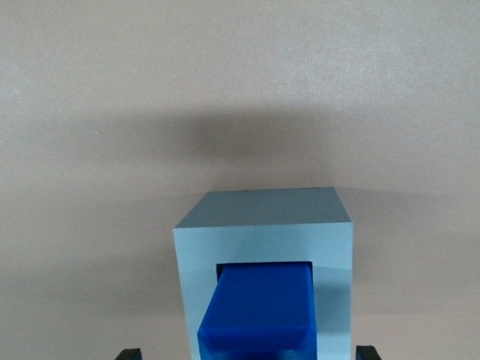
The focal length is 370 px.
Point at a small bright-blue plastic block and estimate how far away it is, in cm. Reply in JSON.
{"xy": [257, 337], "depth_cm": 13.6}
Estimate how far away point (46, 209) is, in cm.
26.9
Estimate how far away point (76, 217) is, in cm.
27.0
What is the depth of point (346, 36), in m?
0.226
